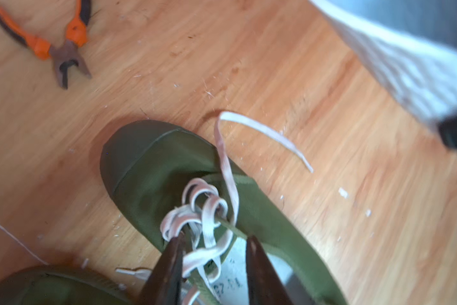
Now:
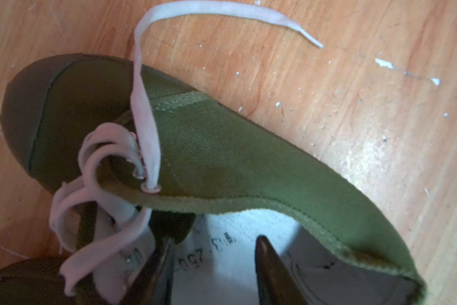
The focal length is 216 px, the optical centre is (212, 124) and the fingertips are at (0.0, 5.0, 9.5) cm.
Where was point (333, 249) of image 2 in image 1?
[313, 295]
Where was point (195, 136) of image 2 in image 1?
[249, 203]
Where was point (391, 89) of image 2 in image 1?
[345, 209]
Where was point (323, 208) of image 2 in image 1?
[311, 266]
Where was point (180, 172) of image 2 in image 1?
[243, 222]
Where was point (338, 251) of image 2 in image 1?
[315, 297]
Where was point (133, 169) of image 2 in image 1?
[220, 211]
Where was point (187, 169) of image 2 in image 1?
[246, 221]
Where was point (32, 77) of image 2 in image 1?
[143, 129]
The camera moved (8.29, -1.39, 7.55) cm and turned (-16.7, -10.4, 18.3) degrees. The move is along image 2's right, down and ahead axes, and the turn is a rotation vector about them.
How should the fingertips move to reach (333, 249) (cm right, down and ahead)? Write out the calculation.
Same point in image 1: (313, 295)
Lens distortion: small, but non-square pixels can throw off triangulation
Estimated depth: about 9.3 cm
Right of the camera: about 5.2 cm
Down from the camera: about 5.0 cm
Offset = (right, down, depth) - fingertips = (5.2, 5.0, 9.3) - (0.0, 5.0, 9.5) = (5.2, 0.0, -0.2) cm
Between the fingers? no
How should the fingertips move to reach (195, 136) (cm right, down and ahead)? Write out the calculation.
Same point in image 1: (249, 203)
Lens distortion: small
Without the rotation = (249, 203) rotated by (16.7, 10.4, -18.3) degrees = (301, 118)
Parallax in x = 301 - 195 = 106 px
Pixels from centre = 301 - 212 = 89 px
Depth = (focal length * move right - pixels from centre * move ahead) / parallax = (216 * 8.29 - 89 * 7.55) / 106 = (1790.64 - 671.95) / 106 = 1118.69 / 106 = 10.6 cm
Right of the camera = (x - centre x) * depth / focal length = (195 - 212) * 10.6 / 216 = -0.8 cm
Down from the camera = (y - centre y) * depth / focal length = (136 - 124) * 10.6 / 216 = 0.6 cm
Offset = (right, down, depth) - fingertips = (-0.8, 0.6, 10.6) - (0.0, 5.0, 9.5) = (-0.8, -4.4, 1.1) cm
Between the fingers? no
